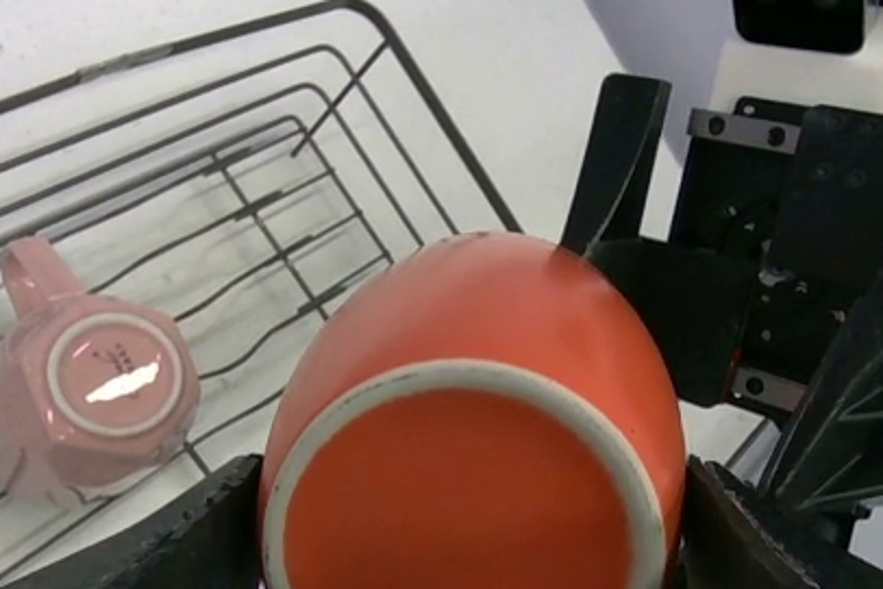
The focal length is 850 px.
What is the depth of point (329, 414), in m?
0.12
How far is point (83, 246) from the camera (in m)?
0.45
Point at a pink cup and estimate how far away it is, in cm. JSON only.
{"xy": [83, 400], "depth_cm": 31.2}
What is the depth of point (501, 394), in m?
0.12
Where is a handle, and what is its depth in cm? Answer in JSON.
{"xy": [35, 274], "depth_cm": 34.8}
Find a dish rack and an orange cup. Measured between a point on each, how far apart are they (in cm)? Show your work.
Dish rack: pixel (225, 179), depth ≈ 50.8 cm
Orange cup: pixel (475, 455), depth ≈ 11.9 cm
Difference in the image plane ≈ 21.3 cm
Depth difference = 50.8 - 11.9 = 38.9 cm
Total distance = √(difference in the image plane² + depth difference²) = √(21.3² + 38.9²) = 44.3 cm
